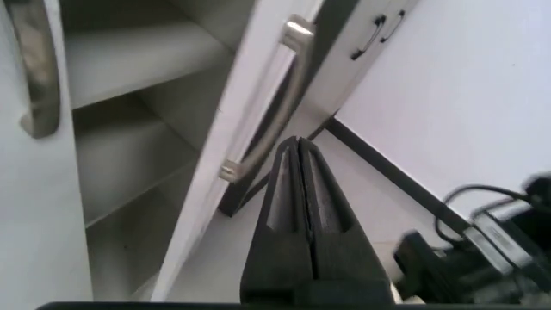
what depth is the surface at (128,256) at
595 mm.
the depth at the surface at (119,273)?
568 mm.
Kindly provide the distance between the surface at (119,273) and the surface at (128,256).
38 mm.
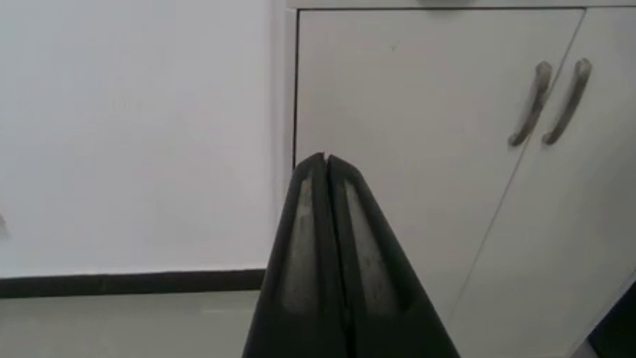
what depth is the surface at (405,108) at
449 mm.
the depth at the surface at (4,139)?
717 mm.
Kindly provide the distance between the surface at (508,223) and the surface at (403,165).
180 mm.
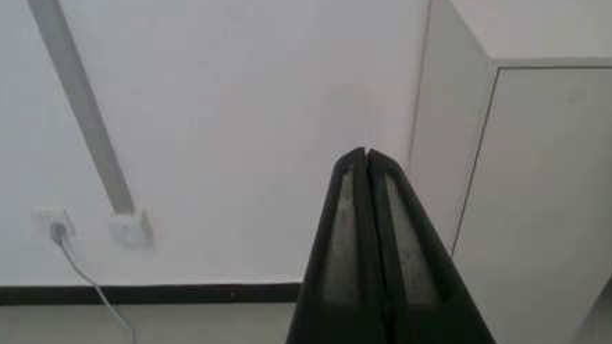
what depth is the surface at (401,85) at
743 mm.
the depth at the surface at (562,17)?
500 mm.
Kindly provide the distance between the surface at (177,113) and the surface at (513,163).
536 mm.
